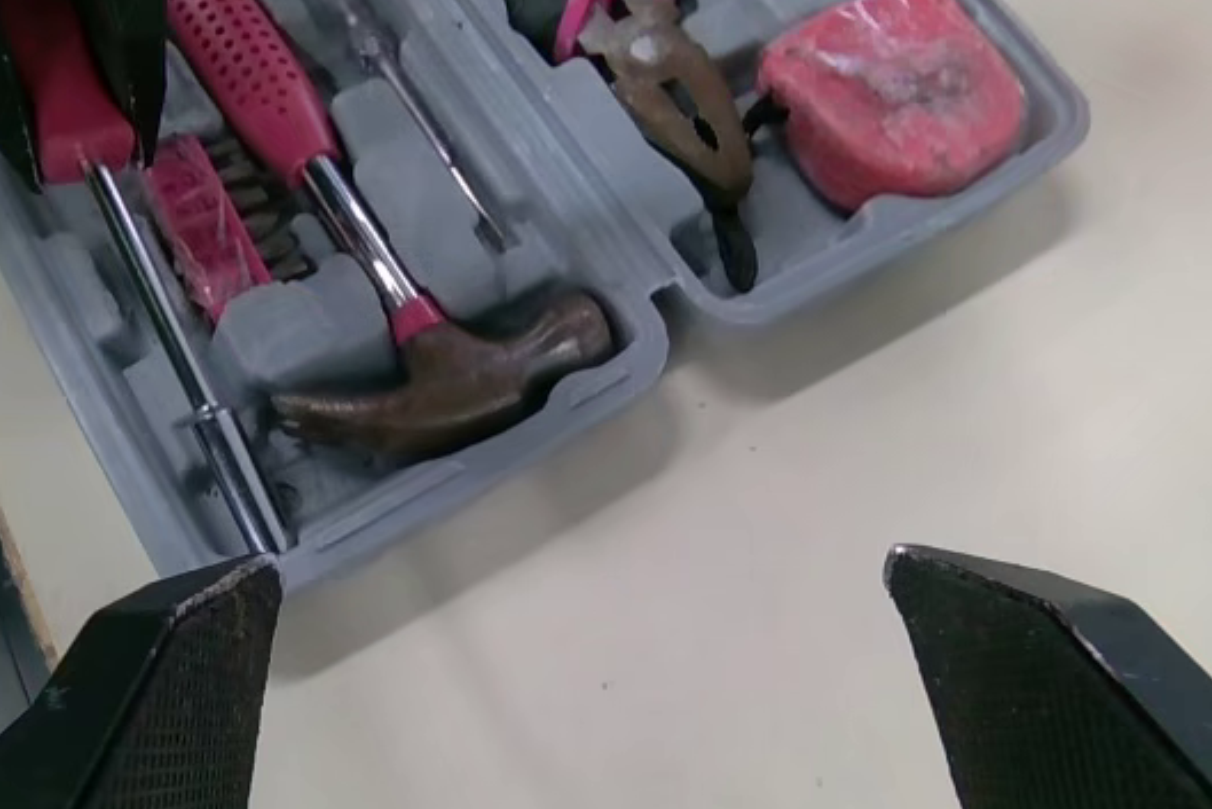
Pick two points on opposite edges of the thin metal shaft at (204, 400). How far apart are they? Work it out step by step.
True span ≈ 8.5 cm
Endpoints: (100, 168), (272, 551)
Span in pixels = √((272 - 100)² + (551 - 168)²) = 420 px
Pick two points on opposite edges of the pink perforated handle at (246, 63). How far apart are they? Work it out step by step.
True span ≈ 2.2 cm
Endpoints: (207, 89), (284, 39)
Span in pixels = √((284 - 207)² + (89 - 39)²) = 92 px
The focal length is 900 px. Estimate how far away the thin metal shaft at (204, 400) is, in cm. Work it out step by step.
Depth = focal length · true span / span in pixels = 900 · 8.5 / 420 = 18.2 cm
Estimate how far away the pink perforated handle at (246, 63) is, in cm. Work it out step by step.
Depth = focal length · true span / span in pixels = 900 · 2.2 / 92 = 21.5 cm
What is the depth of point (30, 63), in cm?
16.6
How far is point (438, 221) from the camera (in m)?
0.202
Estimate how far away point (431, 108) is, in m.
0.213
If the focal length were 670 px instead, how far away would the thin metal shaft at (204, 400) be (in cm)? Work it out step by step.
Depth = focal length · true span / span in pixels = 670 · 8.5 / 420 = 13.6 cm
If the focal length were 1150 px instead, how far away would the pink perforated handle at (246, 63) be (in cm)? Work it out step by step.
Depth = focal length · true span / span in pixels = 1150 · 2.2 / 92 = 27.5 cm
